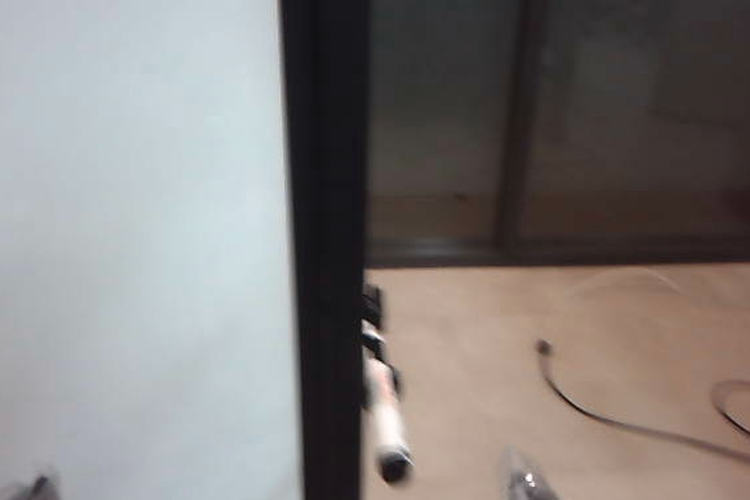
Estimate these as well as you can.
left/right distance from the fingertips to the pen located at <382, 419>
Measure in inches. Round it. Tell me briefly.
Measured left/right from the fingertips, the pen located at <382, 419> sits 1 in right.

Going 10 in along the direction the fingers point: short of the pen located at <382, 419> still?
no

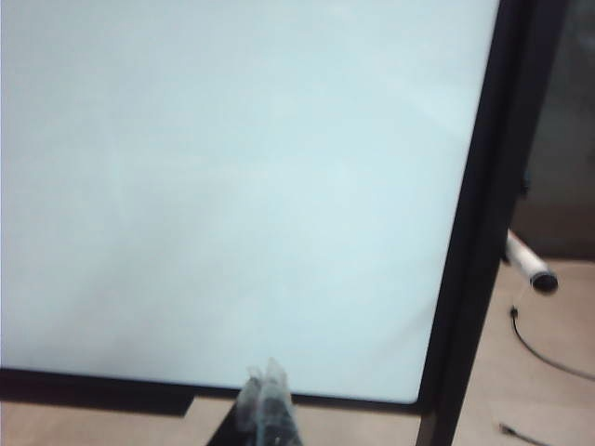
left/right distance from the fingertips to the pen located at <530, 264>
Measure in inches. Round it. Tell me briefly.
Measured left/right from the fingertips, the pen located at <530, 264> sits 6 in right.

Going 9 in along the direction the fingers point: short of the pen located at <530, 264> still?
no

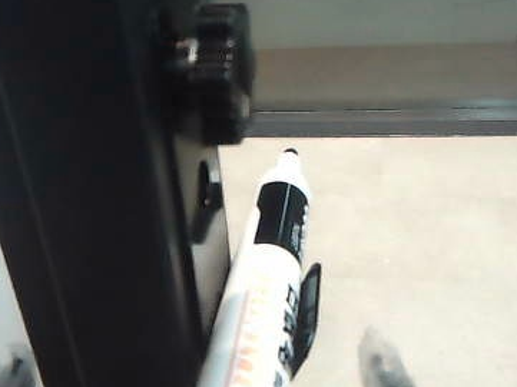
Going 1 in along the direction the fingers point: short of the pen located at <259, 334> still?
no

